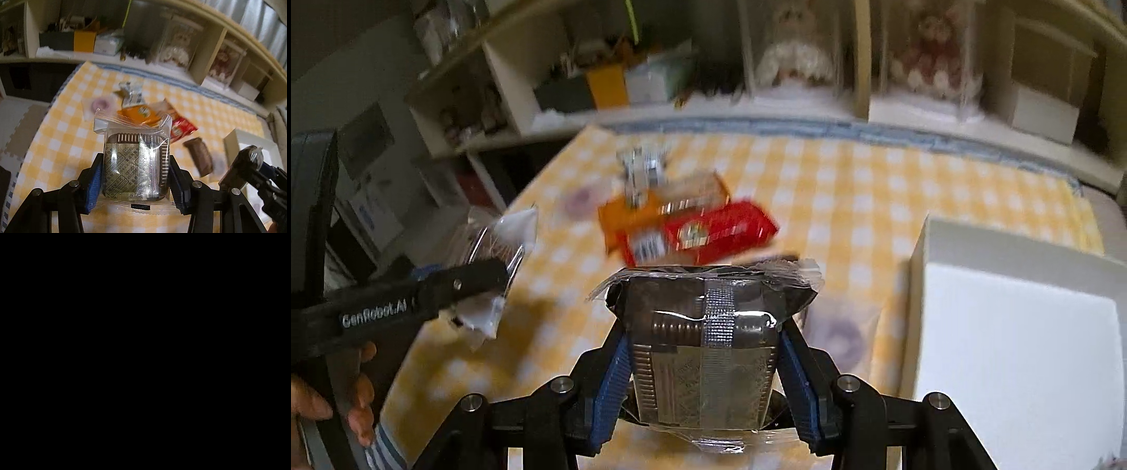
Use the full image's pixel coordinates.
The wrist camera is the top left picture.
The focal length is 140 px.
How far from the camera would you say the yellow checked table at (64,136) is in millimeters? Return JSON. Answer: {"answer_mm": 220}
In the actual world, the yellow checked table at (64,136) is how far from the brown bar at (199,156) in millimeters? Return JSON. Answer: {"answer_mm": 274}
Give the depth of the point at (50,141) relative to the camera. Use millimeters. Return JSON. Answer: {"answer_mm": 201}
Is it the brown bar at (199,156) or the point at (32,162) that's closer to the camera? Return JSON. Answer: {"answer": "point at (32,162)"}
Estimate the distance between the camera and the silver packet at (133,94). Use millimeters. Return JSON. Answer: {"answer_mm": 330}
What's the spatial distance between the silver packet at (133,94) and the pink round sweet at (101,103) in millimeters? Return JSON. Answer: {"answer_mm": 79}
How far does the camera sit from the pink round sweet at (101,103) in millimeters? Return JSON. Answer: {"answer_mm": 296}
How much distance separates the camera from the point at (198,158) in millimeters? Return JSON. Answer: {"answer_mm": 281}
